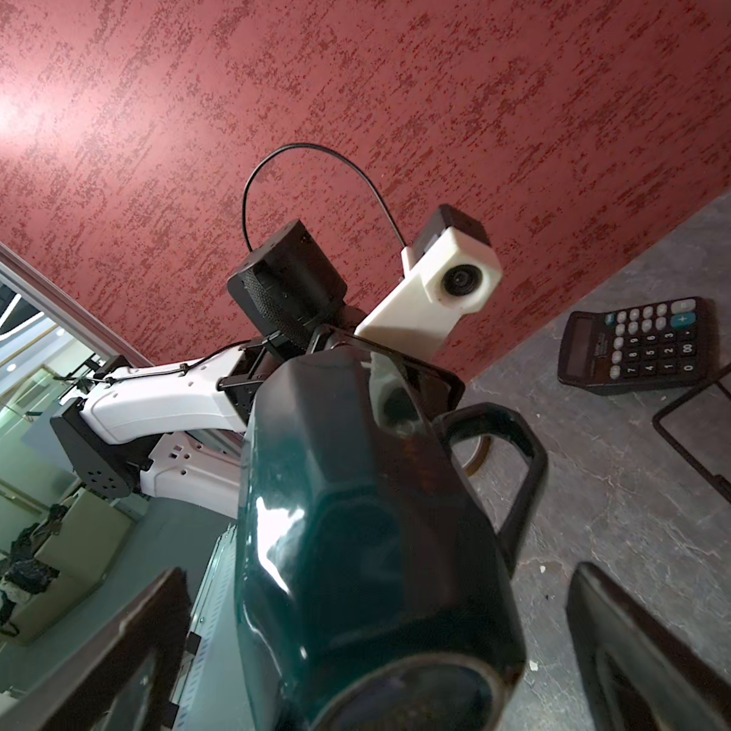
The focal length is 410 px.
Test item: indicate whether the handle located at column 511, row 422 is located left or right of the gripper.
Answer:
Right.
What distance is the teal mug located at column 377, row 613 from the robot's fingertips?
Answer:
About 0.4 inches.
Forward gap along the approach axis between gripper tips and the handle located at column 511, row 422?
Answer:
About 3.2 inches.
